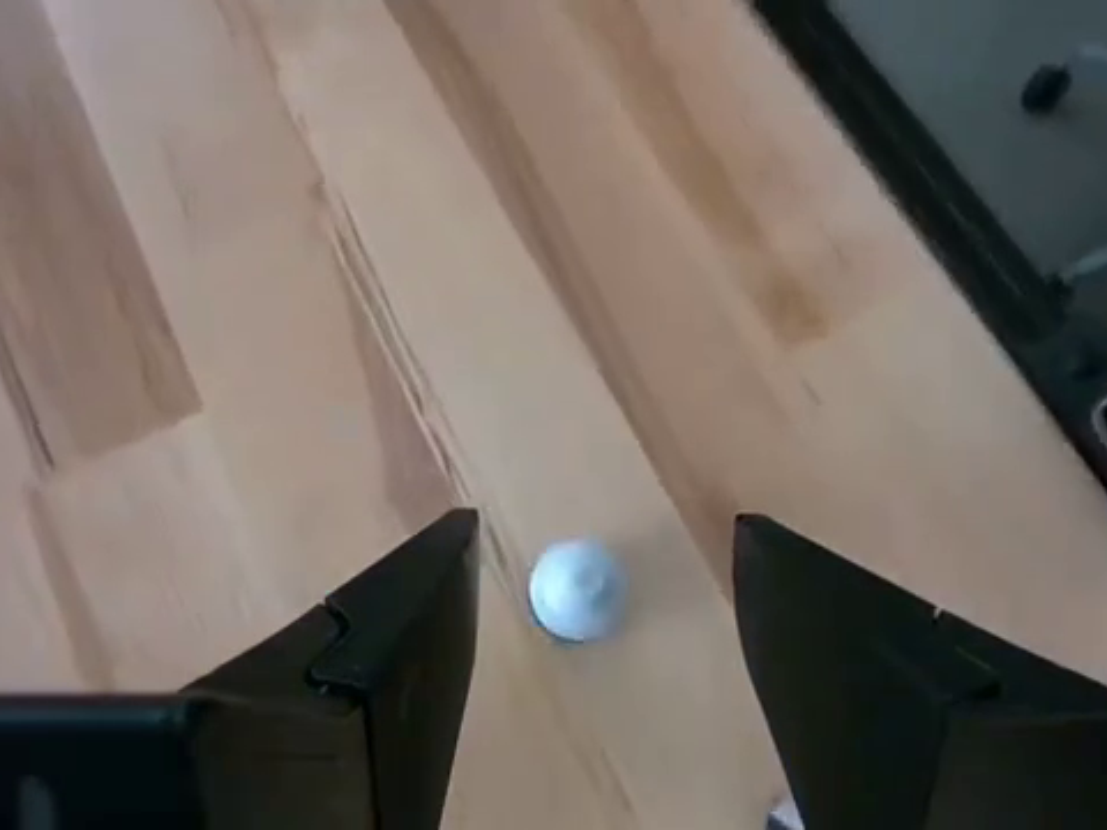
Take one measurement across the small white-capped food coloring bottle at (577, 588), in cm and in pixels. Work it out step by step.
Physical span ≈ 1.8 cm
Endpoints: (577, 540), (577, 642)
Apparent span = 642 - 540 = 102 px
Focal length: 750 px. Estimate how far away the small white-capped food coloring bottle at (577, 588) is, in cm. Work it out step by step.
Distance from the camera = focal length · physical span / apparent span = 750 · 1.8 / 102 = 13.2 cm
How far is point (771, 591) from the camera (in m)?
0.093
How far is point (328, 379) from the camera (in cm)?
18.0
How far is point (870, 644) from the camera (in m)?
0.071
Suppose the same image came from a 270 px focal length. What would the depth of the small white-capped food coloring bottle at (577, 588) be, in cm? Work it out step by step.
Distance from the camera = focal length · physical span / apparent span = 270 · 1.8 / 102 = 4.8 cm
